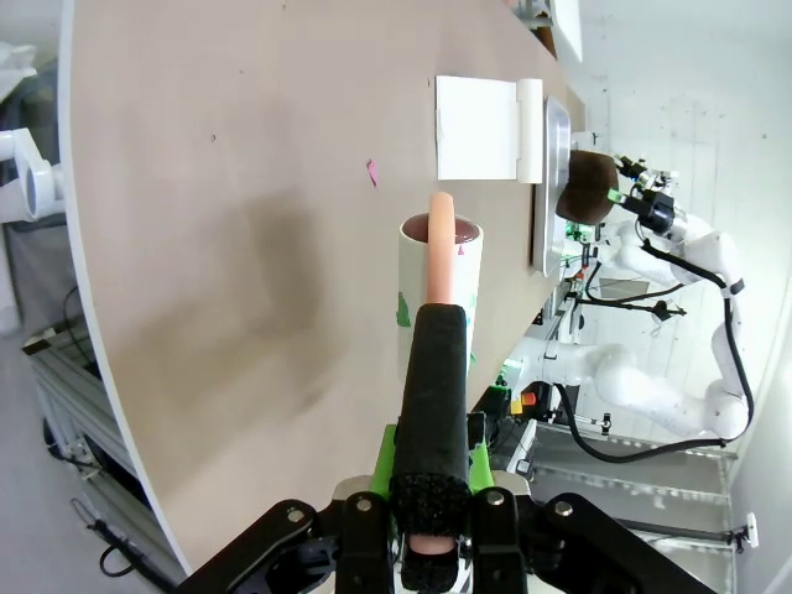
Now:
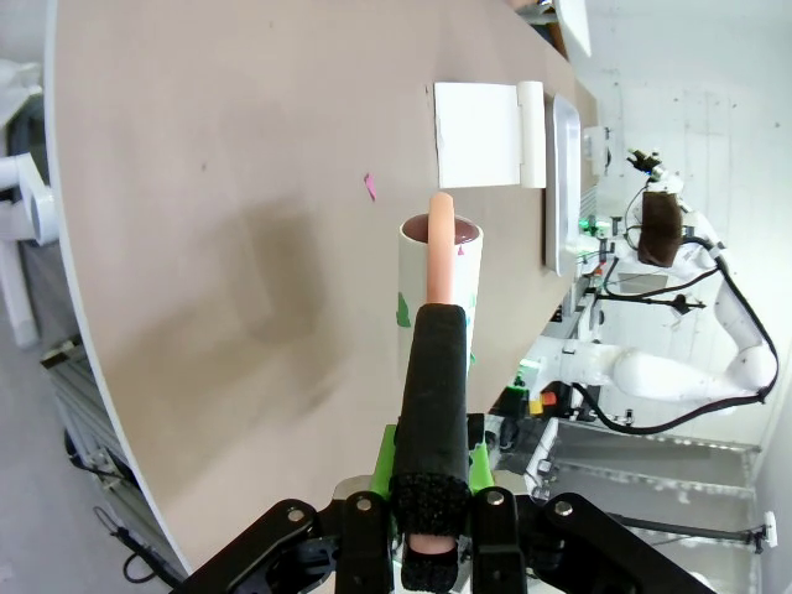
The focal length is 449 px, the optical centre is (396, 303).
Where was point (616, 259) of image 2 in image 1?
[599, 264]
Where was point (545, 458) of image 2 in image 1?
[524, 458]
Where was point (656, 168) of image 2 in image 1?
[642, 175]
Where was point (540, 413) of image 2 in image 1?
[520, 414]
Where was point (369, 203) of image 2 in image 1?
[370, 190]
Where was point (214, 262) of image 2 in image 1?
[217, 240]
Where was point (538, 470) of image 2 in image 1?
[518, 471]
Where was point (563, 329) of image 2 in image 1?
[544, 332]
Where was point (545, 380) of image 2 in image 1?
[526, 380]
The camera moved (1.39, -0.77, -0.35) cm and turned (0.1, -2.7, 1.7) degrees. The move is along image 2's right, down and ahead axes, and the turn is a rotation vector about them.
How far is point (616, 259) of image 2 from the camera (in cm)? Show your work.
Same point in image 1: (599, 264)
Lens distortion: too large to triangulate
Depth ≈ 215.0 cm
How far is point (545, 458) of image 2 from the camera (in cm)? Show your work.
Same point in image 1: (524, 458)
Lens distortion: too large to triangulate
Depth ≈ 134.5 cm
